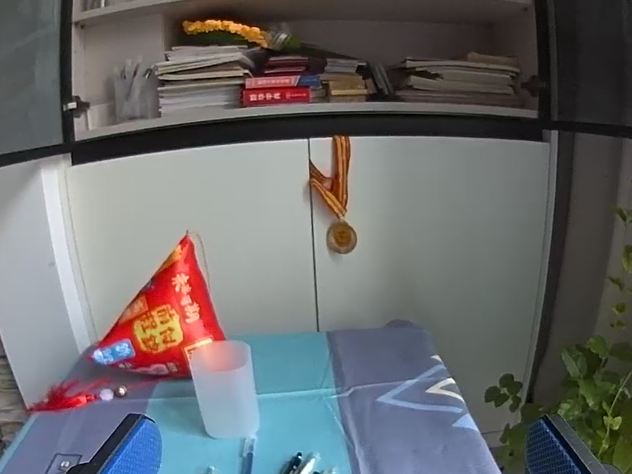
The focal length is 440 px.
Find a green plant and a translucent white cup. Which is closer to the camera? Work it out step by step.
Green plant: pixel (630, 420), depth ≈ 55.1 cm
Translucent white cup: pixel (216, 401), depth ≈ 44.5 cm
Comparison: 44.5 < 55.1
Closer to the camera: translucent white cup
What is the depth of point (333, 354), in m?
0.646
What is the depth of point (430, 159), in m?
0.832
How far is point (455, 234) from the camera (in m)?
0.893
